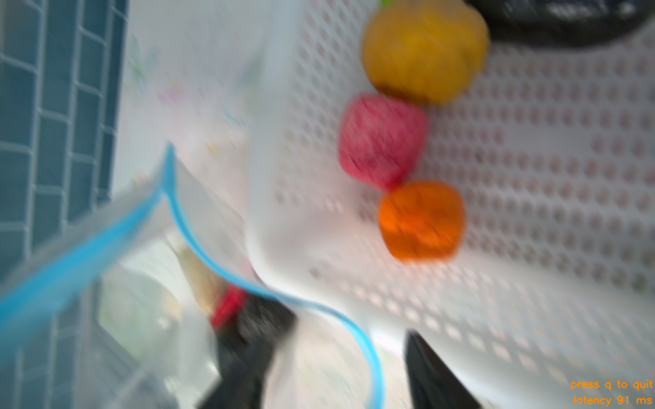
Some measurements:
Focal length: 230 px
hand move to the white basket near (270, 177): left 4.1 centimeters, up 3.6 centimeters, forward 9.2 centimeters
